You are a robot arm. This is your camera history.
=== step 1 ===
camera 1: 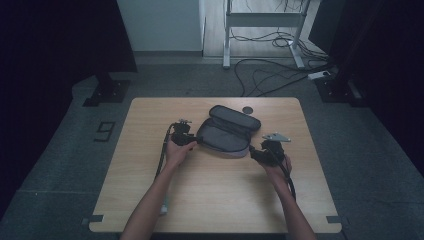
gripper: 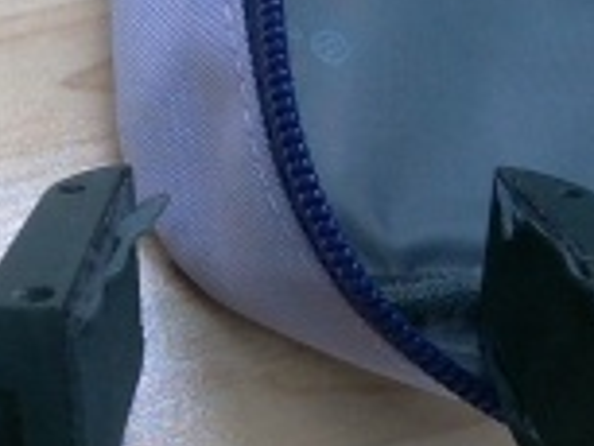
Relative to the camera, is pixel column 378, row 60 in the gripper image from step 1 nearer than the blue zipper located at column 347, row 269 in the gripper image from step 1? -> no
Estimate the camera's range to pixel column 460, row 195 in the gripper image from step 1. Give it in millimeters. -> 132mm
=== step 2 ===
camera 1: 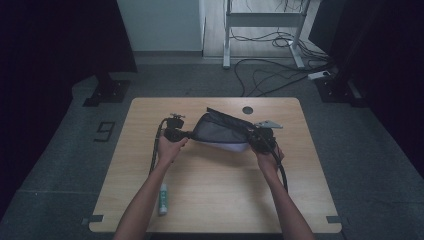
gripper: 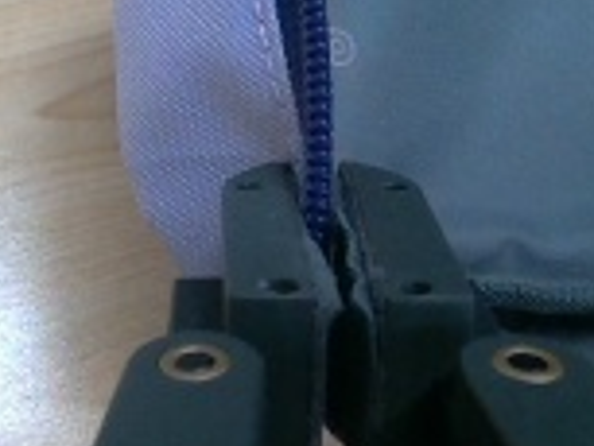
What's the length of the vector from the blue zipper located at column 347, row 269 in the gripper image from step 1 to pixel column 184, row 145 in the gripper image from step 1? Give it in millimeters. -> 26mm
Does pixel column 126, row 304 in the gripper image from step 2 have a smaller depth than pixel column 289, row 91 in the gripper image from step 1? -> no
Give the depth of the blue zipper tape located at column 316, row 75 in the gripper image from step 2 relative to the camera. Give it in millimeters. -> 111mm
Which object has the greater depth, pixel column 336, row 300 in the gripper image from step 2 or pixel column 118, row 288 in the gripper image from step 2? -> pixel column 118, row 288 in the gripper image from step 2
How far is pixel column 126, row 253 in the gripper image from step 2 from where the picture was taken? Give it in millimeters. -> 167mm
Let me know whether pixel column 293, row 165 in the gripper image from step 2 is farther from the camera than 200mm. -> no
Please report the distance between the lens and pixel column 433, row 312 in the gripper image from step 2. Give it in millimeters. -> 83mm
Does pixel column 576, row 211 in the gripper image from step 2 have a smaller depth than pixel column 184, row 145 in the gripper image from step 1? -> no
